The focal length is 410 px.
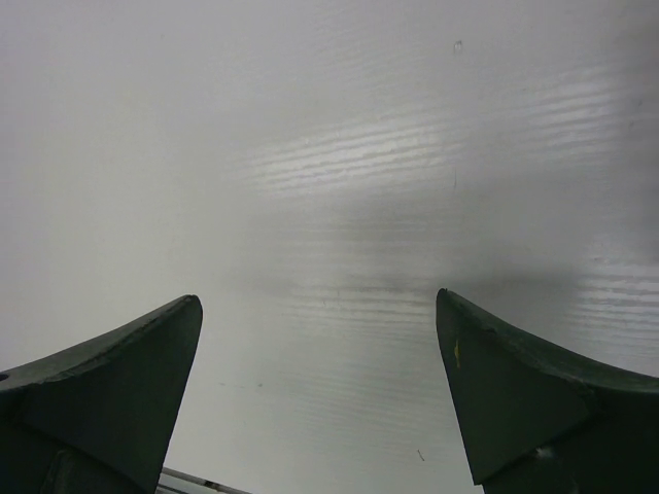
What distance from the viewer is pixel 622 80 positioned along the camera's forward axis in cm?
13.7

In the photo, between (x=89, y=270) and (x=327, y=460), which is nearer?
(x=327, y=460)

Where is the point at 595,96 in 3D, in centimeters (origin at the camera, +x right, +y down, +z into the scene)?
(9.3, -5.4, 14.2)

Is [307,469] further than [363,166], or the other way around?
[307,469]

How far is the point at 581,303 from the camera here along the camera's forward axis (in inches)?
6.11

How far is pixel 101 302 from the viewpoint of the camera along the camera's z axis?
0.296m

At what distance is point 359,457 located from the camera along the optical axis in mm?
216

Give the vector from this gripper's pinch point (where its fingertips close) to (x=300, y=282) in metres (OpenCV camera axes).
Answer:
(-0.011, -0.002, 0.064)

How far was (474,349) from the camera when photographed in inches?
4.28

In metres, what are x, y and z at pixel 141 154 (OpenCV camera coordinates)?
(-0.117, -0.059, 0.249)

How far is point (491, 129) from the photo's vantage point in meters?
0.159

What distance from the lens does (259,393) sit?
240 mm

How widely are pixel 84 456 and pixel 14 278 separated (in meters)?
0.352

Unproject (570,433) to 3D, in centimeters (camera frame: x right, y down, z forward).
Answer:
(3.9, 3.0, 6.5)

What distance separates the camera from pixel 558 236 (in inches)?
6.09

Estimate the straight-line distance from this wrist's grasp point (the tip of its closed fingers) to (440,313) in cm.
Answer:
4.4

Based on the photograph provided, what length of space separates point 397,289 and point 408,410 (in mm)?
61

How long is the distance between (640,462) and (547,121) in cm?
12.8

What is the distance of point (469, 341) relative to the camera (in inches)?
4.42

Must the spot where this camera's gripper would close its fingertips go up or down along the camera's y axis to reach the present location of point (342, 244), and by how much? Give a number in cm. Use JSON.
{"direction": "up", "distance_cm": 2.2}

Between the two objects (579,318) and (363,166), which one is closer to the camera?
(579,318)

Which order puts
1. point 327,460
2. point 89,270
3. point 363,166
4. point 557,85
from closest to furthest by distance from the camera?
point 557,85
point 363,166
point 327,460
point 89,270

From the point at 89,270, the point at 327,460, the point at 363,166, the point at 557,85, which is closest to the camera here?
the point at 557,85

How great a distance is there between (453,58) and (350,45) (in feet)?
0.150

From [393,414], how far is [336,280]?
0.072 meters

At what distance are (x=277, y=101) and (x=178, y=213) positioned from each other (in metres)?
0.094

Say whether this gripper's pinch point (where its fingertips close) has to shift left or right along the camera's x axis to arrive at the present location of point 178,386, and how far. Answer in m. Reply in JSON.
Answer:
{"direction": "left", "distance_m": 0.042}
